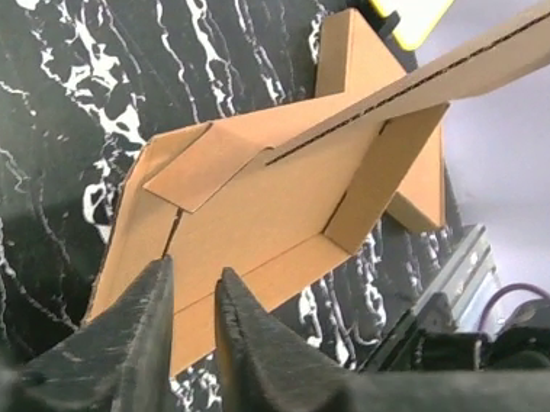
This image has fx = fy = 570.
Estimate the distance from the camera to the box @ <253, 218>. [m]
0.317
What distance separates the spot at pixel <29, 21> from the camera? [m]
0.267
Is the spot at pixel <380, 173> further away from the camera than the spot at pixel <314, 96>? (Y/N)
N.
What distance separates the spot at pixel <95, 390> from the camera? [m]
0.065
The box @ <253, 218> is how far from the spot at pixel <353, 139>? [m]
0.090
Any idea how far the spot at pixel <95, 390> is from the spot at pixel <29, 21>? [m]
0.252
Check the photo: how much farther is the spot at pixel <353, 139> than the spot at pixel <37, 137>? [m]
0.104
